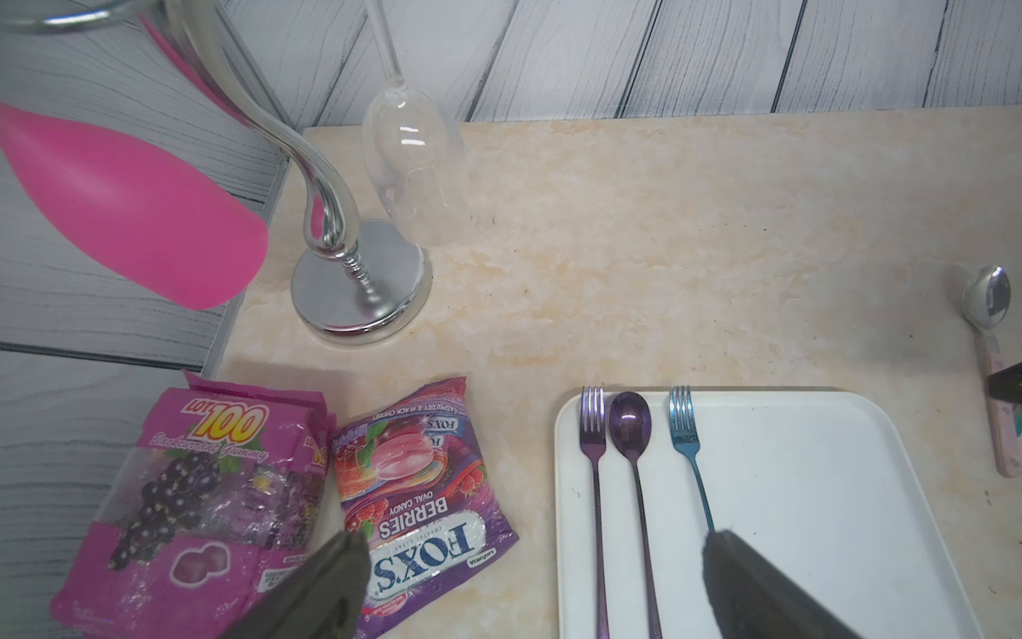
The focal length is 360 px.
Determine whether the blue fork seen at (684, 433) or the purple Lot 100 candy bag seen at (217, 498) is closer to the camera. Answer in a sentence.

The purple Lot 100 candy bag sits closer.

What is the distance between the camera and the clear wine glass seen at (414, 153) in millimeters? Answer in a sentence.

That's 230 mm.

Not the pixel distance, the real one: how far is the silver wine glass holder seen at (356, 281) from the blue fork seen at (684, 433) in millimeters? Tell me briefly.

About 352 mm.

